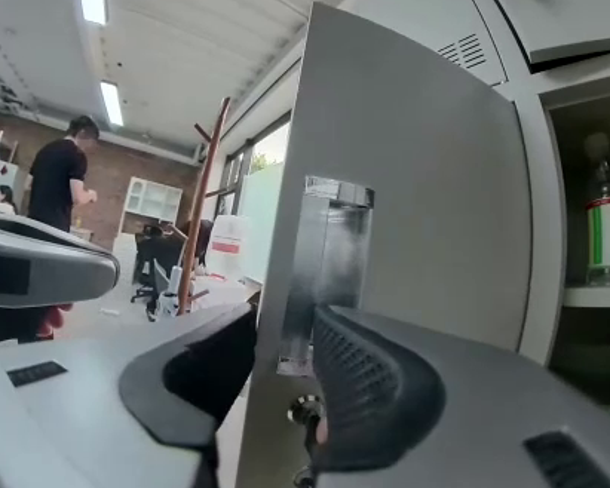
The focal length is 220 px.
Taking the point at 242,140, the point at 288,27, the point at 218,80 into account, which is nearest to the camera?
the point at 288,27

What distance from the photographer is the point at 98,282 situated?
10.5 centimetres

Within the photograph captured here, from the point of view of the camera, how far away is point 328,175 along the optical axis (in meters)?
0.117

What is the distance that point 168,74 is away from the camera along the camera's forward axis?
1861 millimetres

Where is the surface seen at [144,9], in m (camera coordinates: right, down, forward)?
(-1.363, -1.934, 0.978)

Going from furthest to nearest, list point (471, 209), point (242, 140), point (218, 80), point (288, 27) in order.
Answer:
point (242, 140) > point (218, 80) > point (288, 27) > point (471, 209)

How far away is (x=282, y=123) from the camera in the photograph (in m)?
2.367

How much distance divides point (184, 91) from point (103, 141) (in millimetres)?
2308

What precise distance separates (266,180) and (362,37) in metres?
2.471

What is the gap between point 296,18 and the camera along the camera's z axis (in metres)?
1.232

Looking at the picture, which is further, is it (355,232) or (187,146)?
(187,146)

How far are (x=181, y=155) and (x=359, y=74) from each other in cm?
449.6

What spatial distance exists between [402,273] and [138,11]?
102.20 inches

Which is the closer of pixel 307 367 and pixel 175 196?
pixel 307 367

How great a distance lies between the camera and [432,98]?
0.432 ft

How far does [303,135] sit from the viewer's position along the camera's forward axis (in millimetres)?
113

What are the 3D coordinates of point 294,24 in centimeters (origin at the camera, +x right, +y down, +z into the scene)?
(-4.8, -176.1, 129.2)

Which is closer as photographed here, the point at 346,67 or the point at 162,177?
the point at 346,67

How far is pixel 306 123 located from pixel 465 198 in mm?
122

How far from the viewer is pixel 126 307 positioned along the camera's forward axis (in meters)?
2.798

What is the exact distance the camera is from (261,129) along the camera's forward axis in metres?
2.677

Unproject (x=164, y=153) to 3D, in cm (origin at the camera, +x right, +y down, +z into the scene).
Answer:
(-259.7, -158.1, 343.2)

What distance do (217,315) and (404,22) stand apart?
0.543 m
